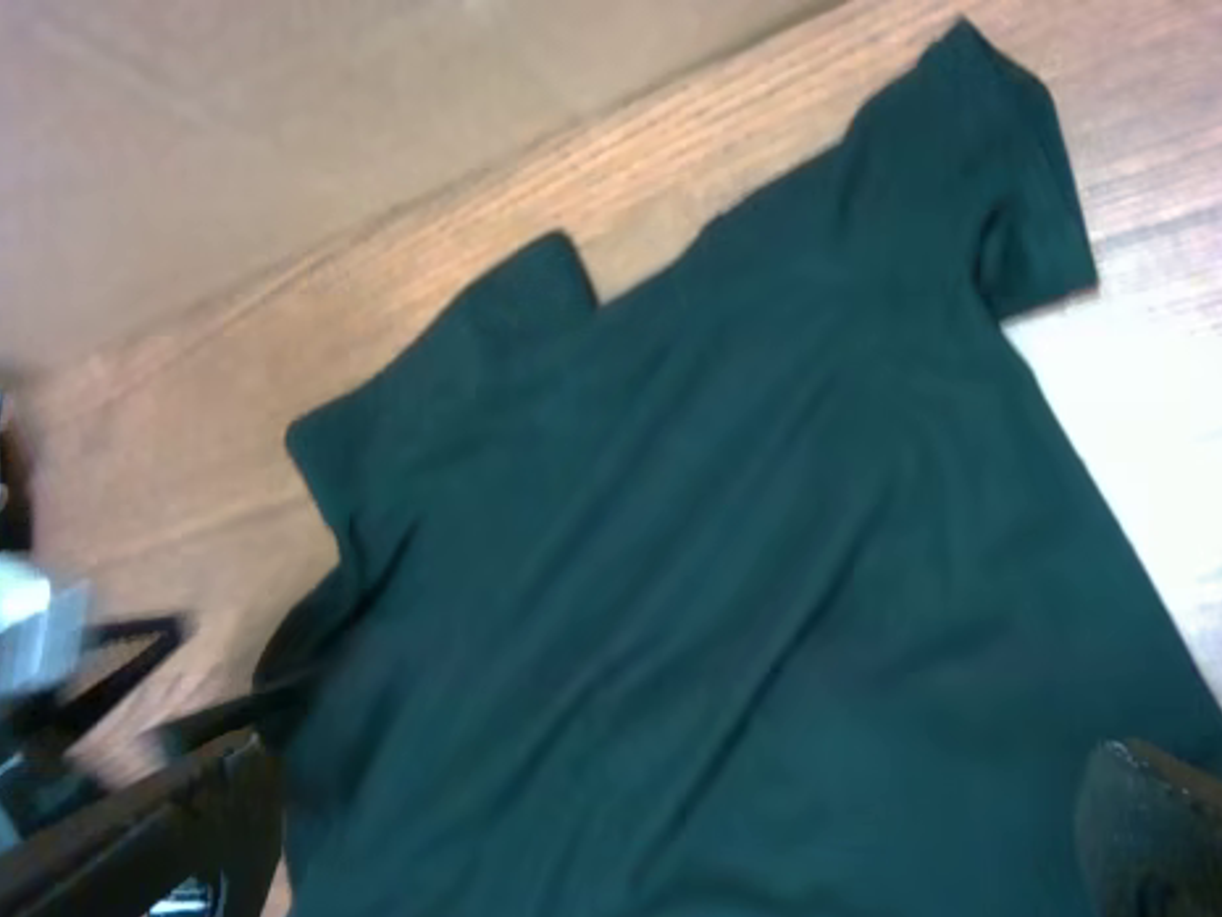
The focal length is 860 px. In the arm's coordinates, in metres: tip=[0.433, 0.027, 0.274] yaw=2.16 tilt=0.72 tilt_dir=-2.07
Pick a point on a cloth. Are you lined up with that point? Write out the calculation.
Cloth: at (729, 639)
Where the gripper would land if lowered straight down: (943, 679)
Error right in the picture ≈ -0.095 m
Error up in the picture ≈ 0.016 m
Picture right, in the arm's axes = (cos(yaw), sin(yaw)) = (cos(2.16), sin(2.16)) = (-0.556, 0.831)
Picture up, in the arm's axes = (-sin(yaw), cos(yaw)) = (-0.831, -0.556)
Move = error right × picture right + error up × picture up = -0.095 × (-0.556, 0.831) + 0.016 × (-0.831, -0.556) = (0.040, -0.088) m
Goal = tip + move = (0.433, 0.027) + (0.040, -0.088) = (0.473, -0.061) m
Length of the move = √(0.040² + (-0.088)²) = 0.097 m
Lined up (within 0.02 m)? 0.097 ≥ 0.02, so no
